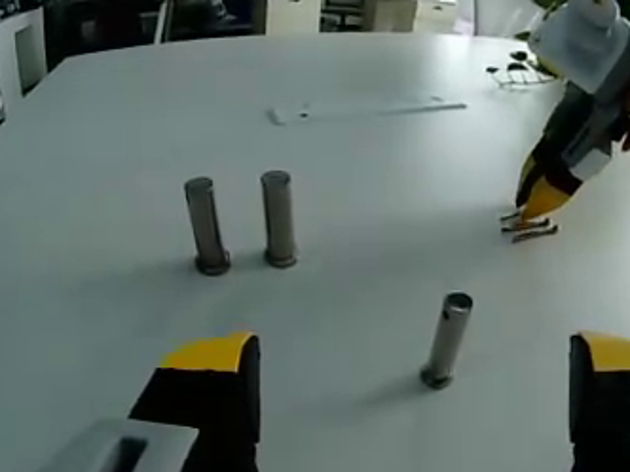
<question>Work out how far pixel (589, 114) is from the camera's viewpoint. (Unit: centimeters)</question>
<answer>Roughly 24.8 centimeters.</answer>
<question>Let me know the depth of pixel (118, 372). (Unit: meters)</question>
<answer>Roughly 0.207 meters.</answer>
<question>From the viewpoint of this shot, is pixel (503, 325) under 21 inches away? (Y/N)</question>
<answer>Y.</answer>
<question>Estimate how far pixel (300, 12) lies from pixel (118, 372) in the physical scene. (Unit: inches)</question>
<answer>Roughly 116.6 inches.</answer>
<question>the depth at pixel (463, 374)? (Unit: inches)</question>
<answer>Roughly 8.2 inches.</answer>
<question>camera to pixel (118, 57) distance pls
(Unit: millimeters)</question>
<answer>Roughly 785 millimeters.</answer>
